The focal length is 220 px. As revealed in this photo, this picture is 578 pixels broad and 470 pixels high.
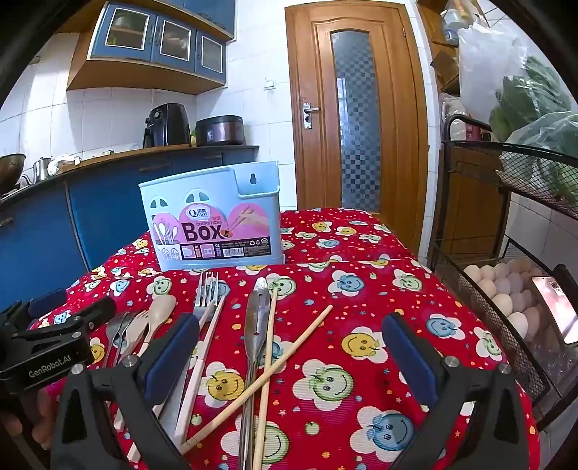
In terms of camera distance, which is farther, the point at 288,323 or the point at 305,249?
the point at 305,249

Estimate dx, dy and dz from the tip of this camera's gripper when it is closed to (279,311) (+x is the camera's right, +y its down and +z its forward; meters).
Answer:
(-0.011, 0.020, 0.073)

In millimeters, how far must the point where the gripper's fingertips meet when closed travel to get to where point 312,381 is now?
53

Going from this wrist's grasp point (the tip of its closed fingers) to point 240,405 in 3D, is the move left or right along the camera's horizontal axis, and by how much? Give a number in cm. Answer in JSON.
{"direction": "left", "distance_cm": 3.3}

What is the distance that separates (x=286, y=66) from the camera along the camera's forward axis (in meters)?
1.102

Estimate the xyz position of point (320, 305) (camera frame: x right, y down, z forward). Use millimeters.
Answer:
(29, 52, 208)

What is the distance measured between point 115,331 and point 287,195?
1435 mm

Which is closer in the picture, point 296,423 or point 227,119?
point 296,423

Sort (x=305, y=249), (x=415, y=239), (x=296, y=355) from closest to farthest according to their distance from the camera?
(x=296, y=355) → (x=305, y=249) → (x=415, y=239)

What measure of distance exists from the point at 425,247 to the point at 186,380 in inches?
61.09

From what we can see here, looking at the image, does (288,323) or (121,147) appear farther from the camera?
(121,147)

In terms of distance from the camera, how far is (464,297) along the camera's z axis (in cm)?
27.9

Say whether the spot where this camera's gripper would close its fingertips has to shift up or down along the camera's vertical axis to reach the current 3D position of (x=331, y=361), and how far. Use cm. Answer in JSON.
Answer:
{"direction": "down", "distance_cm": 4.3}

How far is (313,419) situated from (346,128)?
4.676 feet

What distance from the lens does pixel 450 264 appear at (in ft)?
1.050

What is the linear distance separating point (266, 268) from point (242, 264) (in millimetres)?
38

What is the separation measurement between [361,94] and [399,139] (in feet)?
1.196

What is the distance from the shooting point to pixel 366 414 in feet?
0.336

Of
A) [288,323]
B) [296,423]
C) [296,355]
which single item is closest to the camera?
[296,423]

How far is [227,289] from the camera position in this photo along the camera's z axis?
9.45 inches

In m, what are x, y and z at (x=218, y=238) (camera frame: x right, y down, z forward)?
(-0.089, -0.016, 0.264)

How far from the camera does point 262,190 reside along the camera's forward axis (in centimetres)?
30.0

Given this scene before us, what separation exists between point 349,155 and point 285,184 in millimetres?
483

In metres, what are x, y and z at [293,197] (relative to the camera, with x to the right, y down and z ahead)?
(0.026, -0.373, 1.502)

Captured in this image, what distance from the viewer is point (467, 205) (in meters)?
0.675

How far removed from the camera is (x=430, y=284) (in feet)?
0.729

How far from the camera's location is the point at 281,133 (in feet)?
4.371
